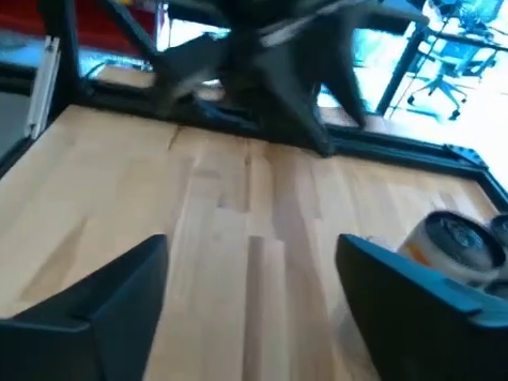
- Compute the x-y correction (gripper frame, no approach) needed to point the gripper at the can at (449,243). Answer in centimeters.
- Right by 14.3 cm, then down by 6.2 cm.
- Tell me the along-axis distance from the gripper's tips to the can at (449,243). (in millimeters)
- 113 mm.
